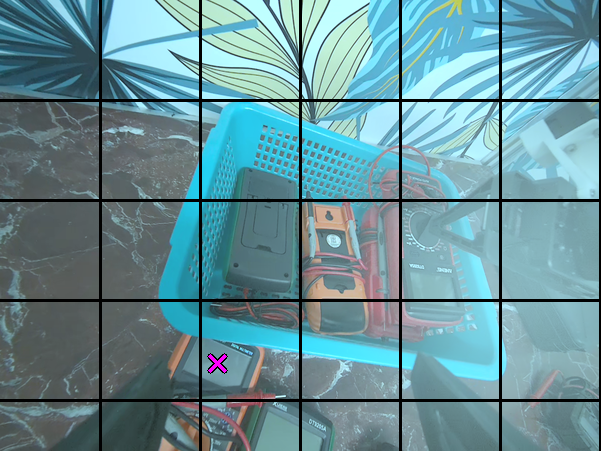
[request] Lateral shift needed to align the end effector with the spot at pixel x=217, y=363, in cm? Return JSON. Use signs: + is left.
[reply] {"left_cm": 7.1}
